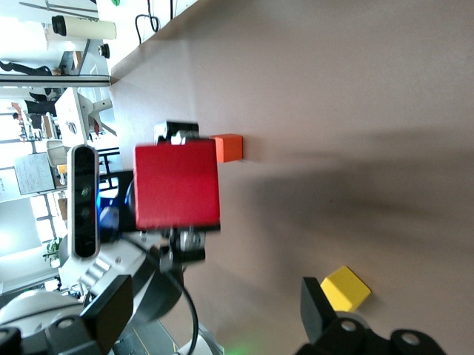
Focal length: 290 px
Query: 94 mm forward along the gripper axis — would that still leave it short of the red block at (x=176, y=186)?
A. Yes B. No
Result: B
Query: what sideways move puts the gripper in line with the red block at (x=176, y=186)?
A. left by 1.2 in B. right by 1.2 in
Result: A
